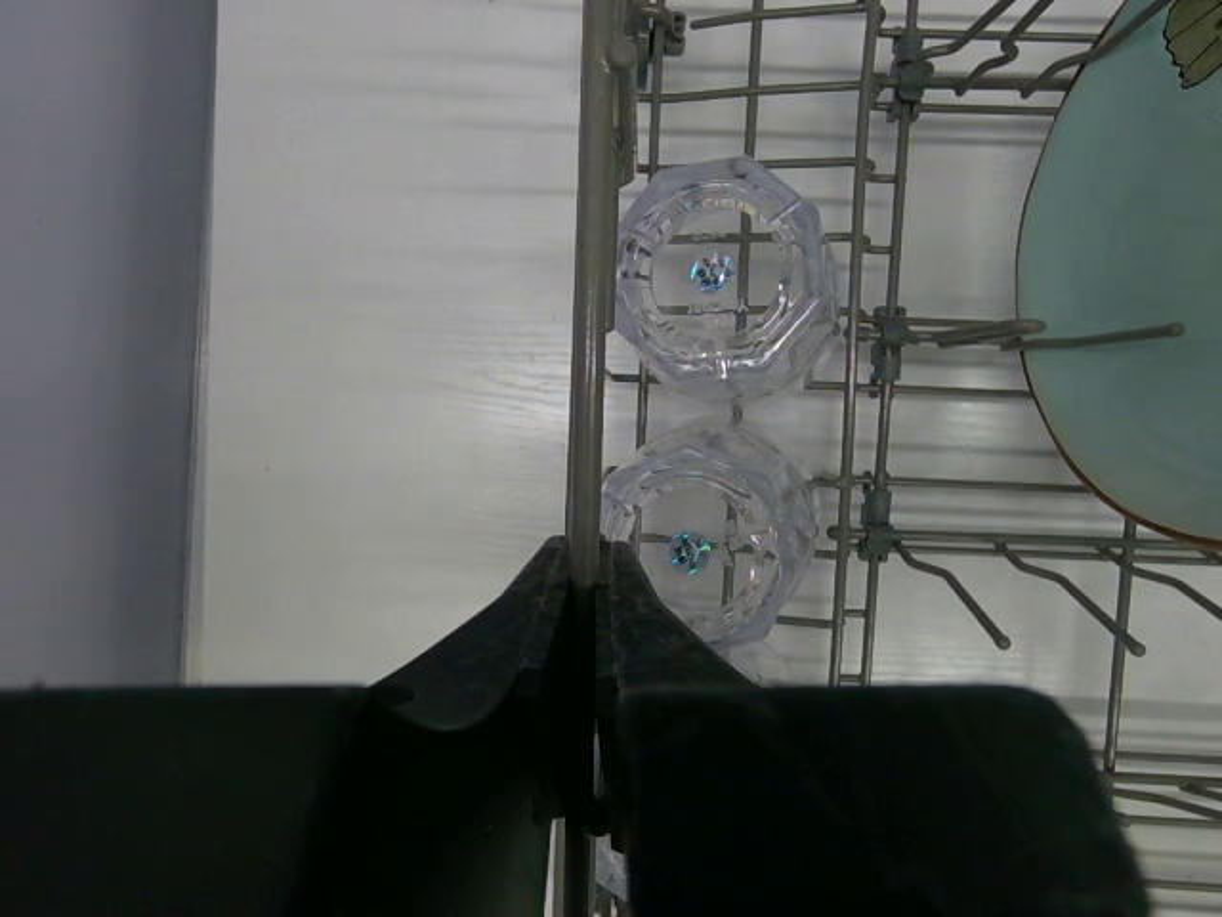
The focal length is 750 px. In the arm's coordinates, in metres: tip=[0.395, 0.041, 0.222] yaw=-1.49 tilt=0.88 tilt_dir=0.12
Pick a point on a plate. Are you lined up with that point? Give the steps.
Plate: pixel (1121, 220)
Where the gripper would land if it went straight down: (611, 520)
Error right in the picture ~ 0.181 m
Error up in the picture ~ 0.103 m
Picture right, in the arm's axes = (cos(yaw), sin(yaw)) = (cos(-1.49), sin(-1.49)) = (0.081, -0.997)
Picture up, in the arm's axes = (-sin(yaw), cos(yaw)) = (0.997, 0.081)
Move = error right * picture right + error up * picture up = 0.181 * (0.081, -0.997) + 0.103 * (0.997, 0.081) = (0.117, -0.172) m
Goal = tip + move = (0.395, 0.041) + (0.117, -0.172) = (0.512, -0.131) m
Length of the move = sqrt(0.117**2 + (-0.172)**2) = 0.208 m
Lined up (within 0.02 m)? 0.208 >= 0.02, so no
